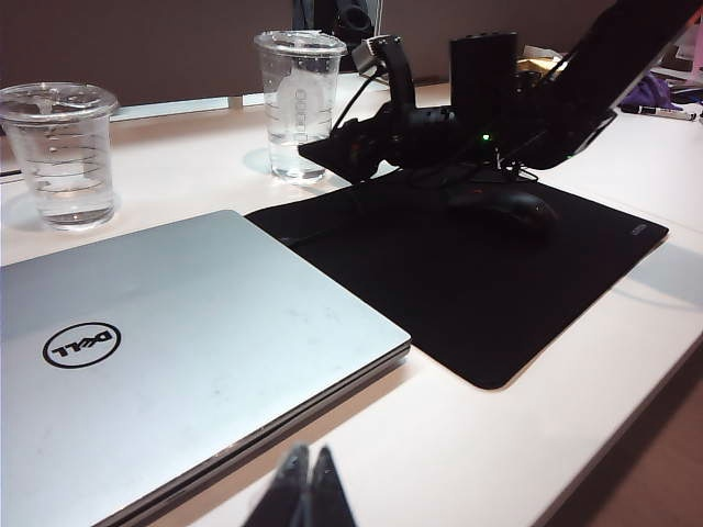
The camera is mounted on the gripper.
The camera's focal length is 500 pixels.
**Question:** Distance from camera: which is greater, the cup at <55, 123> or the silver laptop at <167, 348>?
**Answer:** the cup

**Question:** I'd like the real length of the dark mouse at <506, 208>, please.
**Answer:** ~4.3in

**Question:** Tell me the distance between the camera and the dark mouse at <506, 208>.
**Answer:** ~19.5in

